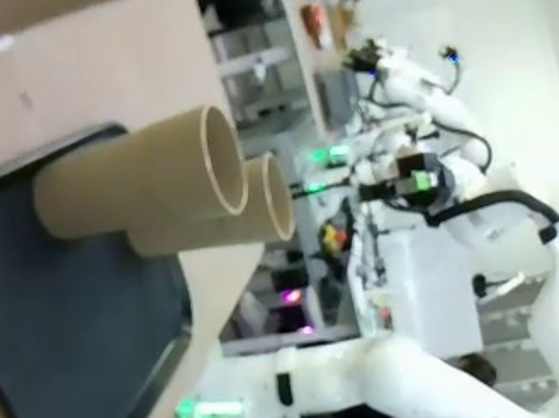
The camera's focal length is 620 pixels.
Prompt: How wide does the cup seen at (175, 172) measure?
Response: 71 mm

Prompt: How long is the cup seen at (175, 172)?
Response: 172 mm

